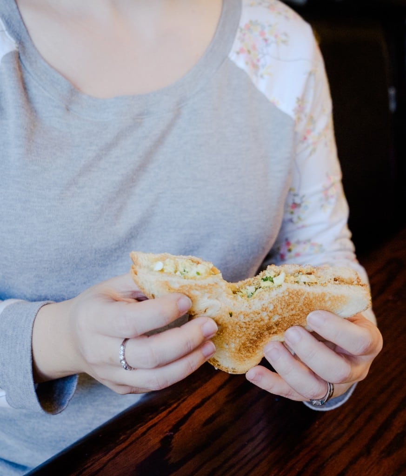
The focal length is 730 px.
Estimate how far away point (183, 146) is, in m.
0.55
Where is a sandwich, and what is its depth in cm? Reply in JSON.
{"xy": [249, 300], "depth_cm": 44.6}
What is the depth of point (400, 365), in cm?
51.3
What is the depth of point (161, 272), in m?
0.43
